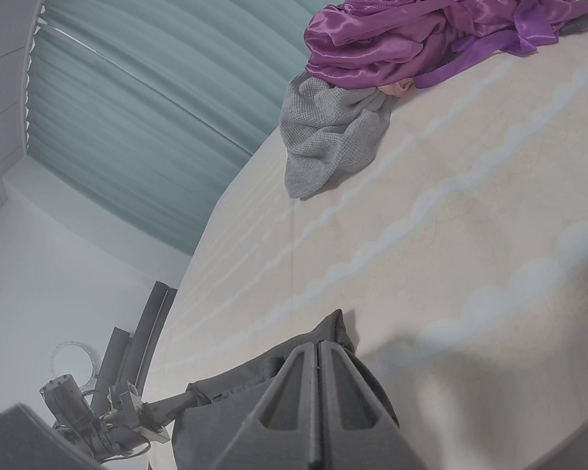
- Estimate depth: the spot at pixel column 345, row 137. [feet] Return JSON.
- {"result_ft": 0.6}
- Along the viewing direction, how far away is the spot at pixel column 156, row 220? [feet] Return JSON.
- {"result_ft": 7.0}
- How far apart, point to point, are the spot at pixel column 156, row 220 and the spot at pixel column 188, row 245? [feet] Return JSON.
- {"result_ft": 1.5}
